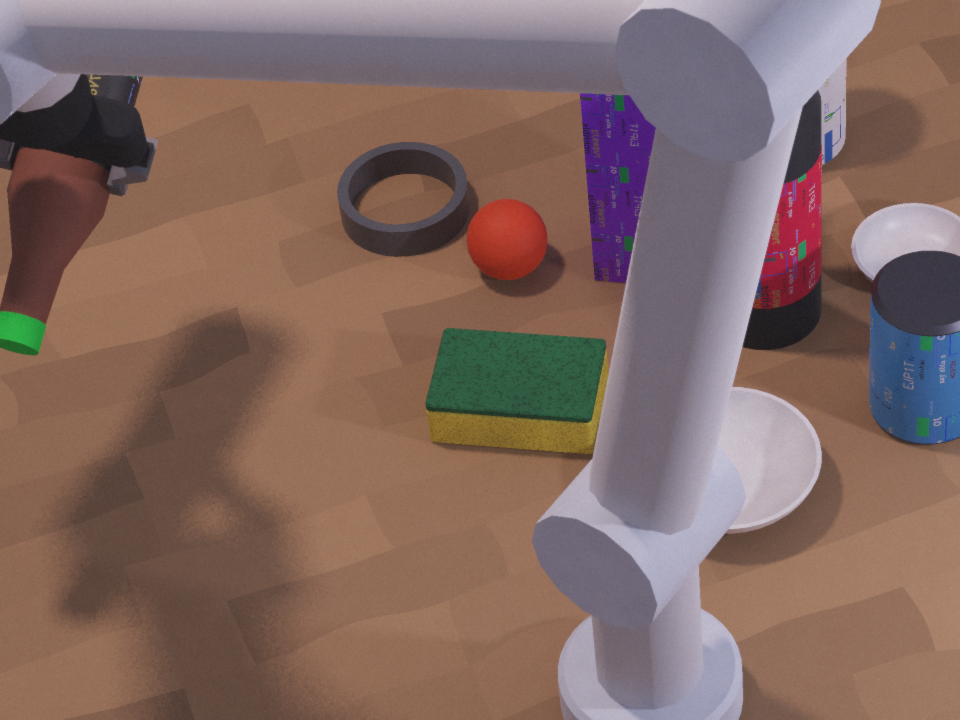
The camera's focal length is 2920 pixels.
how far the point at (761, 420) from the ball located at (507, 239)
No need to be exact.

0.2 m

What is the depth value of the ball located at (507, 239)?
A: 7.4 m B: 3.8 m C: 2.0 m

C

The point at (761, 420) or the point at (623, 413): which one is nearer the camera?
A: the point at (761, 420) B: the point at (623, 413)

B

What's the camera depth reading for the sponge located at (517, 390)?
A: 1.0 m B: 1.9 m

B

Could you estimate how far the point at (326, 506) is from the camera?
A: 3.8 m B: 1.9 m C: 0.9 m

B

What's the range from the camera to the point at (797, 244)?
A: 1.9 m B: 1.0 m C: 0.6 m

A

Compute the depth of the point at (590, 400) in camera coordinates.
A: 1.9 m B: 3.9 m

A

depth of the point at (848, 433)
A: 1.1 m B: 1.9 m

B

